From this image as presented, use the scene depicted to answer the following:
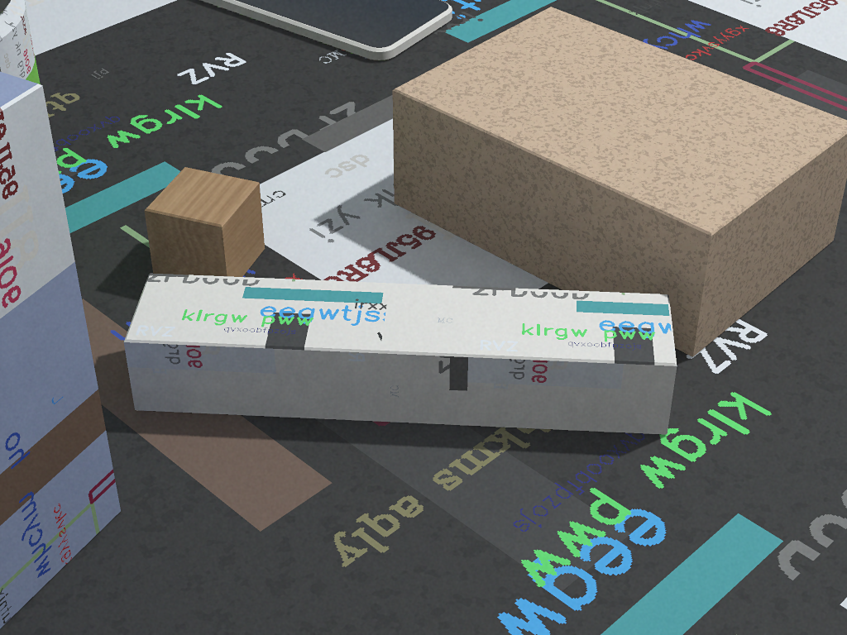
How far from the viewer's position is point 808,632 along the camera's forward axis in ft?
1.572

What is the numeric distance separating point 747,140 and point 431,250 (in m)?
0.148

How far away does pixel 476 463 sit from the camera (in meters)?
0.543

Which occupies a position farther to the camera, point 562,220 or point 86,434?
point 562,220

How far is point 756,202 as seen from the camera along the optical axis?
1.881 feet

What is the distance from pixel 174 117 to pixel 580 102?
0.754ft

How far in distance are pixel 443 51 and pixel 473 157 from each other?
19.5 centimetres

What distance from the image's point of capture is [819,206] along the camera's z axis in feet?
2.057

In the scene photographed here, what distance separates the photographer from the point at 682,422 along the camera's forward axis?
1.843 feet

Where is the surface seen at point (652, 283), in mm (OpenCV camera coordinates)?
(94, -14, 588)

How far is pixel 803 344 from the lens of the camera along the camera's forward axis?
60.0 centimetres

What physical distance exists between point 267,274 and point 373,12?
0.813 ft

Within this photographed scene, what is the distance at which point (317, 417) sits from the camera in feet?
1.843

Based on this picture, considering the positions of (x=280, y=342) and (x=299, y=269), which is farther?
(x=299, y=269)

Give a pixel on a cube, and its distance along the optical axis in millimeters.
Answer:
[205, 225], 607 millimeters

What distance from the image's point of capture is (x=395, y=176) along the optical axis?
0.672 metres

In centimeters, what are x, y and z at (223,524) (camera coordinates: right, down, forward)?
(-7.2, 7.5, 51.8)

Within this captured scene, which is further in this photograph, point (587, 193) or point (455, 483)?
point (587, 193)
